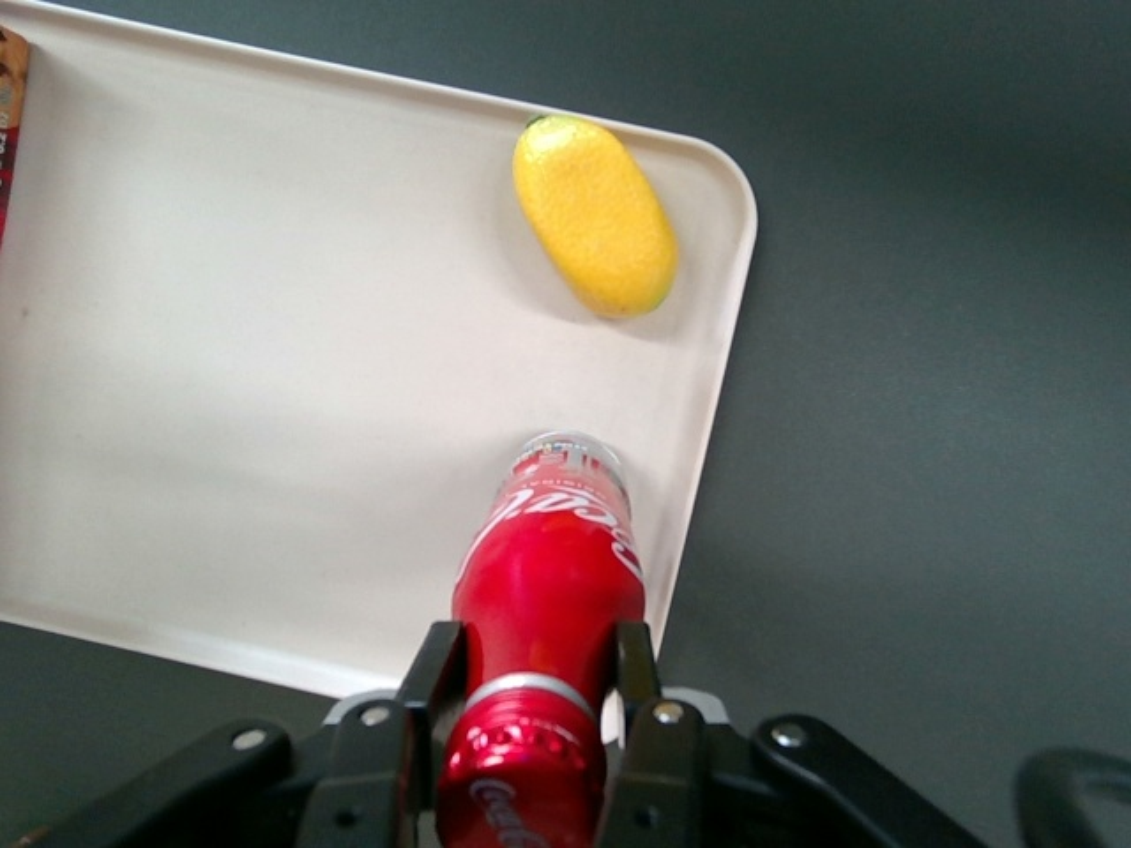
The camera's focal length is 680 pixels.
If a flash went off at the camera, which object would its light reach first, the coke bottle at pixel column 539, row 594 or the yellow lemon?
The coke bottle
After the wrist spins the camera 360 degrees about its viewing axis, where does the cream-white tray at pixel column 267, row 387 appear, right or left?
Left
